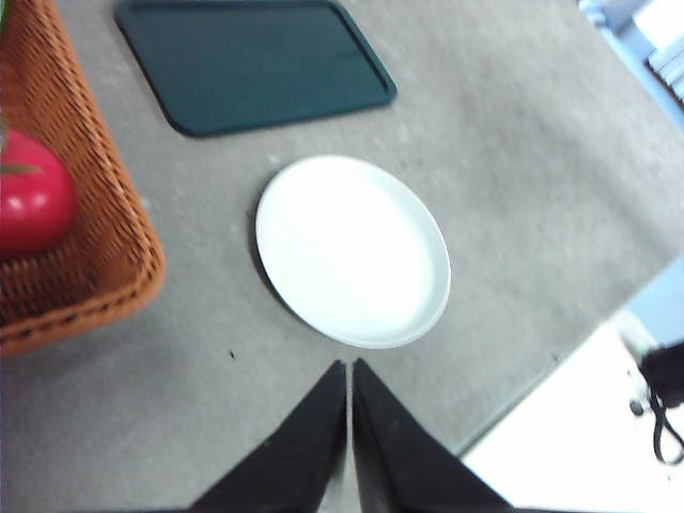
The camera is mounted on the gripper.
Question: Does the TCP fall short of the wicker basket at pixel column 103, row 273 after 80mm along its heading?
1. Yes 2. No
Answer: 1.

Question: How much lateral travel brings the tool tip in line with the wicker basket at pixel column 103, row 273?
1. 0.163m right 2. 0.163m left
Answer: 2.

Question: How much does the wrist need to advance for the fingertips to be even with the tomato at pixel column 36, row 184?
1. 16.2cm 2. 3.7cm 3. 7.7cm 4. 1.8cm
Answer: 1.

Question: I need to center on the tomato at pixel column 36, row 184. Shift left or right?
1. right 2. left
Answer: 2.

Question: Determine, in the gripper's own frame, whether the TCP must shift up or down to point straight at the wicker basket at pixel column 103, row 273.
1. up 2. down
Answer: 2.

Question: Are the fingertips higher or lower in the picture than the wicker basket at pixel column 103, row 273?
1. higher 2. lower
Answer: 2.

